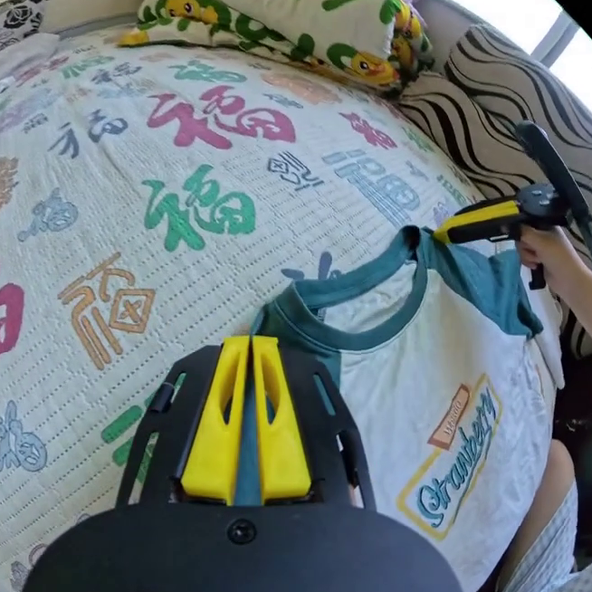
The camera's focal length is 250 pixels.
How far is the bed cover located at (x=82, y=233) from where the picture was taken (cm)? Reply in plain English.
It's roughly 16.8 cm from the lens.
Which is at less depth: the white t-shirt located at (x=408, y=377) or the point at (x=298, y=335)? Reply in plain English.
The point at (x=298, y=335) is in front.
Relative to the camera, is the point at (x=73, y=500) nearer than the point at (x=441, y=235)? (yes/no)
Yes.
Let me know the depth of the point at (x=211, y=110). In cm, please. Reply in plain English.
About 30.7 cm from the camera.
